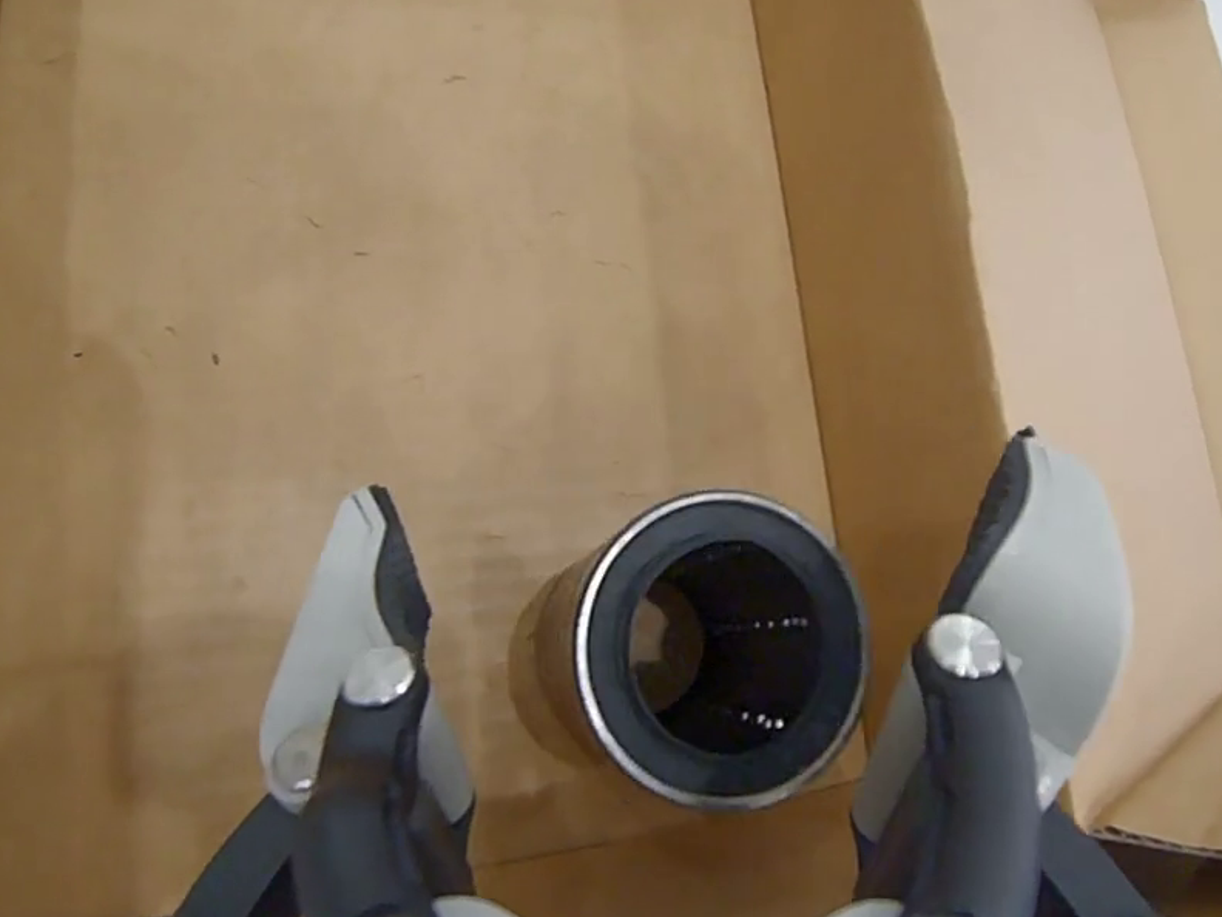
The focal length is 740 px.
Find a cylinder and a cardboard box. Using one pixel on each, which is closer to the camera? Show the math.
Cylinder: at (704, 647), depth: about 18.8 cm
Cardboard box: at (628, 98), depth: about 21.3 cm
Compare the depths: 18.8 < 21.3
Closer to the camera: cylinder
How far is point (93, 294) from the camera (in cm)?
16.4
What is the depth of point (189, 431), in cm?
16.5
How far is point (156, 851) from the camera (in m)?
0.149
